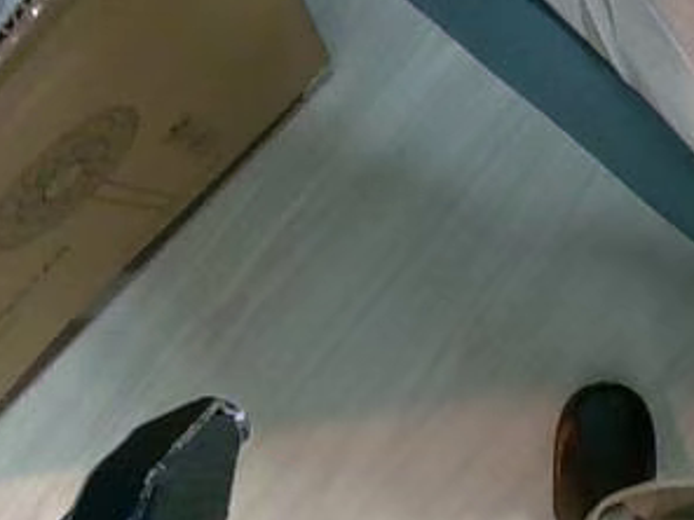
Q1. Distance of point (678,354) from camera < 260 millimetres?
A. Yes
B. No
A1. B

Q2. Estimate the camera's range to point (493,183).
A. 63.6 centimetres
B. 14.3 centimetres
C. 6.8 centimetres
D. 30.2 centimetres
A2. A

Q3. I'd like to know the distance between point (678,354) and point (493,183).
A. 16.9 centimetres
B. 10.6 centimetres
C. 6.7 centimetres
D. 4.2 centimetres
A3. A

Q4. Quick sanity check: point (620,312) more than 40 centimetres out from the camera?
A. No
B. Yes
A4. B

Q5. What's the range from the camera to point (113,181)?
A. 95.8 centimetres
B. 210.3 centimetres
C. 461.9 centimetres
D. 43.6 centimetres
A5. D

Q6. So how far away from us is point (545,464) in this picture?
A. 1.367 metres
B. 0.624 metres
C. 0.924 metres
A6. B

